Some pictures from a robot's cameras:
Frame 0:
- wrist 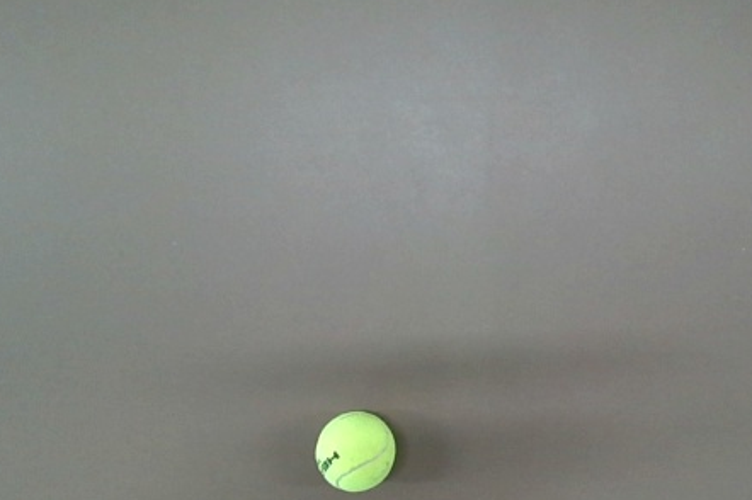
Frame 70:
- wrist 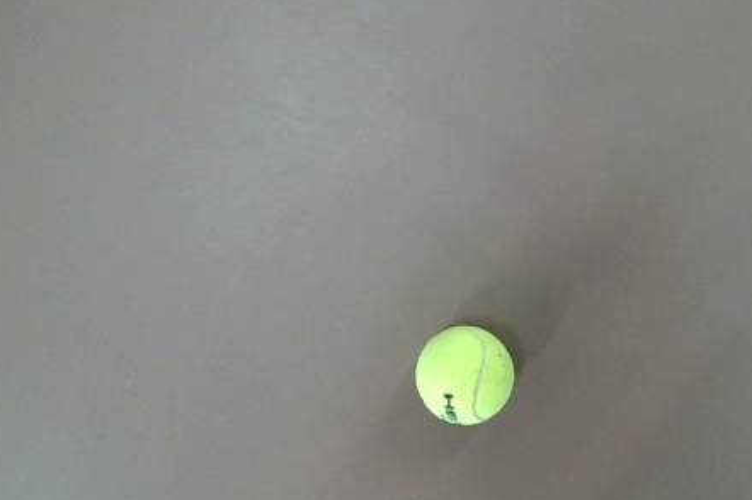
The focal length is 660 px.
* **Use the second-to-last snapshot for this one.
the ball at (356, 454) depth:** 21 inches
